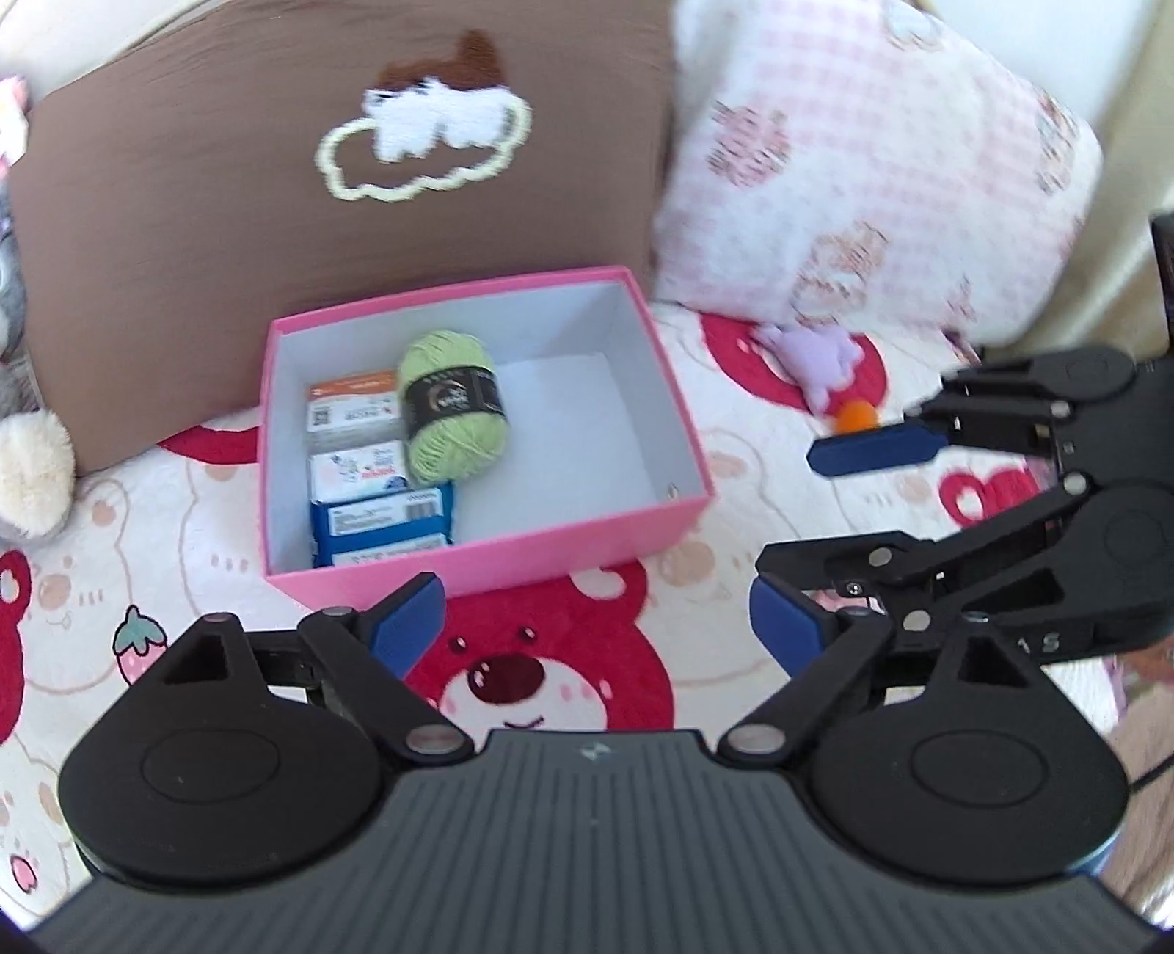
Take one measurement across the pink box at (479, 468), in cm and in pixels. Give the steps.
Real size: about 22.8 cm
Opposite edges: (452, 285), (498, 588)
Size in the image = sqrt((498 - 452)^2 + (588 - 285)^2) = 306 px
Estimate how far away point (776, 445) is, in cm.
49.4
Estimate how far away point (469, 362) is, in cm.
41.0
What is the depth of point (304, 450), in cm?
40.0
